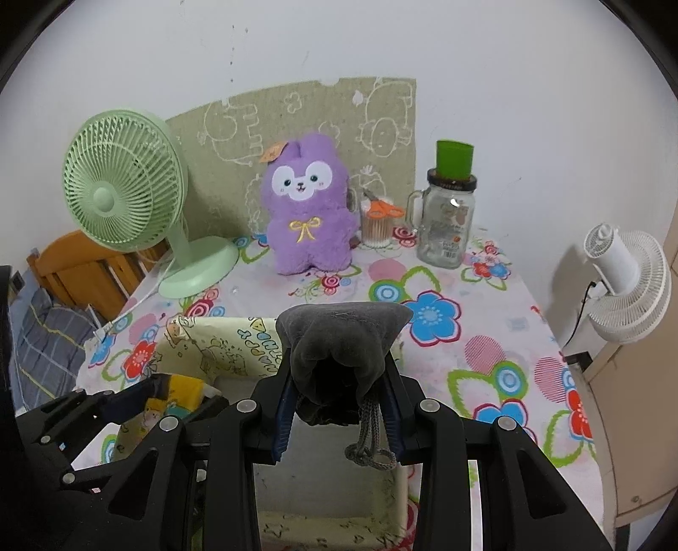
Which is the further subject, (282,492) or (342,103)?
(342,103)

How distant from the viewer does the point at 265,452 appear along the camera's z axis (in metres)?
0.062

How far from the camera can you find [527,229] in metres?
0.459

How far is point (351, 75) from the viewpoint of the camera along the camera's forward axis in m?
0.309

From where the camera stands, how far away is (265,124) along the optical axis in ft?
1.207

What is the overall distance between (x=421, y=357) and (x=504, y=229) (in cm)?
39.3

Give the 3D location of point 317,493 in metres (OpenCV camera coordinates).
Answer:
(-0.017, 0.169, 0.170)

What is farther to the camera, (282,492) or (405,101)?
(405,101)

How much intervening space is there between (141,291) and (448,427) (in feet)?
1.772

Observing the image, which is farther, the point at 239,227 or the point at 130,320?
the point at 239,227

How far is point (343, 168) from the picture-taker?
14.43 inches

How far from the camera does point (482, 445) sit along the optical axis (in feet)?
0.195

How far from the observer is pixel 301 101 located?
34.1cm

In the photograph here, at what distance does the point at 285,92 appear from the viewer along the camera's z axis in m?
0.329

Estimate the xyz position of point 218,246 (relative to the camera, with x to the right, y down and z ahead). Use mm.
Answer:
(-222, -83, 451)

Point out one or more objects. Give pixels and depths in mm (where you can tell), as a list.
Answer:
- glass jar (449, 221)
- grey drawstring pouch (343, 347): 90 mm

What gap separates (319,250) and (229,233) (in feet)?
0.851

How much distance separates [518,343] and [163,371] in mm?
378
